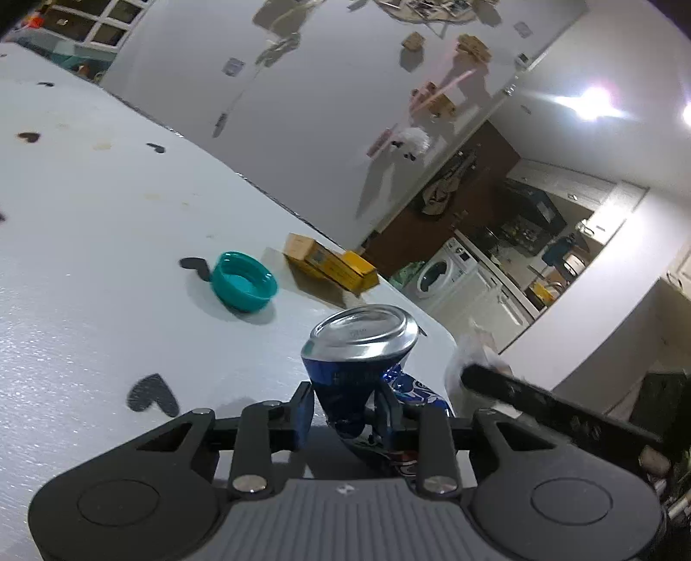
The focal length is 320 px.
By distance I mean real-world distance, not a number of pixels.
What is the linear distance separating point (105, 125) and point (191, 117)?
0.68 m

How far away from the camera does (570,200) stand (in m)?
1.78

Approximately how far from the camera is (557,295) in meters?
1.55

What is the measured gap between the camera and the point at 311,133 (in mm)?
823

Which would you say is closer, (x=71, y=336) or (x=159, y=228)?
(x=71, y=336)

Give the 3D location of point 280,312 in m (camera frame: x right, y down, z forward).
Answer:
(-0.050, -0.001, 0.250)

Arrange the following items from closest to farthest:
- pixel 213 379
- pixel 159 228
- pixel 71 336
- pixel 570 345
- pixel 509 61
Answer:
pixel 71 336
pixel 213 379
pixel 159 228
pixel 509 61
pixel 570 345

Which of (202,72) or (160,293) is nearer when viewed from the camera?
(160,293)

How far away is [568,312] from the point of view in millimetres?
1353

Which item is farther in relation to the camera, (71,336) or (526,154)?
(526,154)

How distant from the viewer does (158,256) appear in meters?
0.20

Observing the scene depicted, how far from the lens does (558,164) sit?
2.04 m

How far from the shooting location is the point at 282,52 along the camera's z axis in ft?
2.26

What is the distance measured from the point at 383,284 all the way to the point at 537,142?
260.5cm

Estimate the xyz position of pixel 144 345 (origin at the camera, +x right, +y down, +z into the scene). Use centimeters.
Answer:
(-10.3, 1.6, 14.2)

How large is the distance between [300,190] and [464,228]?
8.430 feet

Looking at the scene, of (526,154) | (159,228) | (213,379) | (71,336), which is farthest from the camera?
(526,154)

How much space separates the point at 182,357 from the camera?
0.511 ft

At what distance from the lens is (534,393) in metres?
0.17

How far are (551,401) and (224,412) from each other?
0.18 m

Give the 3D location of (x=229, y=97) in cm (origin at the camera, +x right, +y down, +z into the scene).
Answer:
(-34.2, -64.6, 75.4)

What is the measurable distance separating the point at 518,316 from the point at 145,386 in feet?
6.28

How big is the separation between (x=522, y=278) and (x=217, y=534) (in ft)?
9.43
